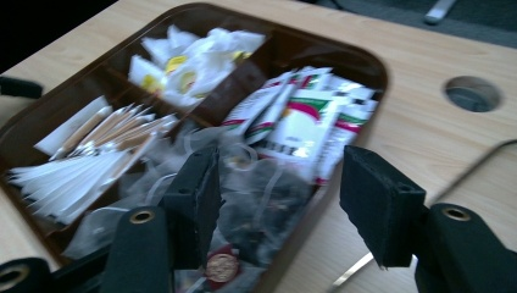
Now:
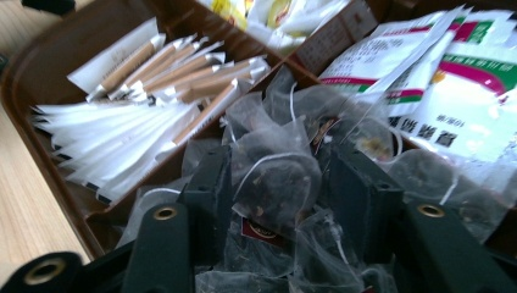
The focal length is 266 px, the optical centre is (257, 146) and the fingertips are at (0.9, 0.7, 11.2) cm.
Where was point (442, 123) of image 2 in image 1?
[290, 142]
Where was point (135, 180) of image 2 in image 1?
[85, 207]
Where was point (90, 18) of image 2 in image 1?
[54, 100]
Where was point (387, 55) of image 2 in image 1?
[258, 102]
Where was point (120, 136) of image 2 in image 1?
[73, 179]
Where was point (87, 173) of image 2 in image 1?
[48, 208]
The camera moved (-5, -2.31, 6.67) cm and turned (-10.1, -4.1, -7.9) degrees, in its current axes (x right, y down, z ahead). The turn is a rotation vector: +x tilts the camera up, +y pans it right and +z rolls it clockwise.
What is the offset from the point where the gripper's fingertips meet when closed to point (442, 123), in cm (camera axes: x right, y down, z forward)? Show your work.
Same point in image 1: (290, 142)
Lens distortion: small
With the camera's turn undone = (290, 142) rotated by (10.1, 4.1, 7.9) degrees = (314, 100)
Parallax in x = 314 − 442 = -128 px
Pixels from centre = 314 − 257 = 57 px
Depth = (focal length × move right − pixels from centre × move ahead) ÷ parallax = (266 × (-5) − 57 × 6.67) ÷ (-128) = (-1330 − 380.19) ÷ (-128) = -1710.19 ÷ (-128) = 13.4 cm
Right of the camera = (x − centre x) × depth ÷ focal length = (442 − 257) × 13.4 ÷ 266 = 9.3 cm
Down from the camera = (y − centre y) × depth ÷ focal length = (123 − 146) × 13.4 ÷ 266 = -1.2 cm
Offset = (right, down, depth) − fingertips = (9.3, -1.2, 13.4) − (0.9, 0.7, 11.2) = (8.4, -1.9, 2.2) cm
Between the fingers? no
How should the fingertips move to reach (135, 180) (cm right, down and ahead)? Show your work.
Same point in image 1: (85, 207)
Lens distortion: small
With the camera's turn undone = (85, 207) rotated by (10.1, 4.1, 7.9) degrees = (110, 136)
Parallax in y = 136 − 180 = -44 px
Pixels from centre = 136 − 146 = -10 px
Depth = (focal length × move down − pixels from centre × move ahead) ÷ parallax = (266 × (-2.31) − (-10) × 6.67) ÷ (-44) = (-614.46 − (-66.7)) ÷ (-44) = -547.76 ÷ (-44) = 12.4 cm
Right of the camera = (x − centre x) × depth ÷ focal length = (135 − 257) × 12.4 ÷ 266 = -5.7 cm
Down from the camera = (y − centre y) × depth ÷ focal length = (180 − 146) × 12.4 ÷ 266 = 1.6 cm
Offset = (right, down, depth) − fingertips = (-5.7, 1.6, 12.4) − (0.9, 0.7, 11.2) = (-6.6, 0.9, 1.2) cm
Between the fingers? no
